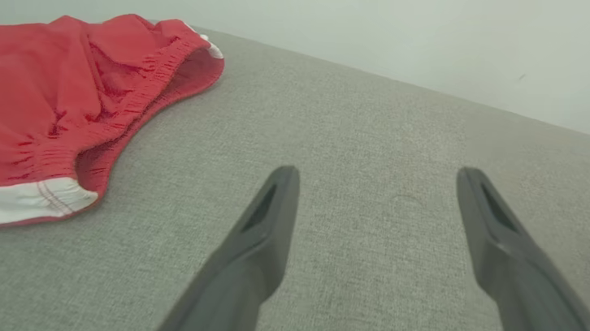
Q1. Is the spot at column 418, row 150 in excess of 6.1 in from the lens? Yes or no?
A1. yes

Q2. Depth check: which is nearer the camera, the spot at column 559, row 4 or the spot at column 178, row 186?
A2. the spot at column 178, row 186

Q3. Give me the range from the camera to the spot at column 24, row 277. (in inches)
A3. 8.0 in

Q4. Range to the spot at column 430, row 195 in inches?
A4. 10.6 in

Q5. camera to the spot at column 378, row 195 distance pls
(in inches)
A5. 10.3 in

